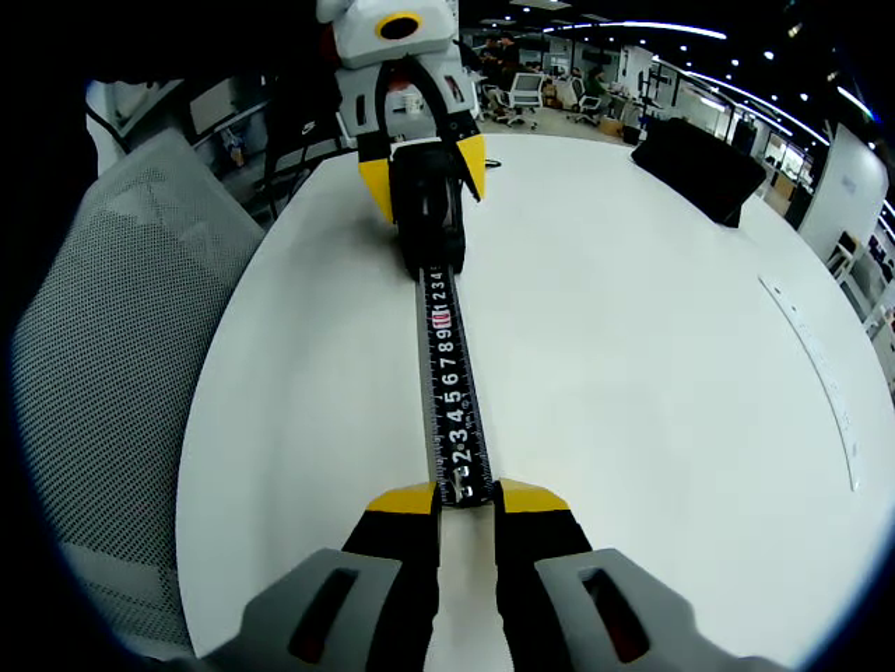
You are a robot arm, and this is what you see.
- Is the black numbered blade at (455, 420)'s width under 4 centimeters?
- Yep
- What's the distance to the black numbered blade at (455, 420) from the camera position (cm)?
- Looks like 13.0 centimeters.
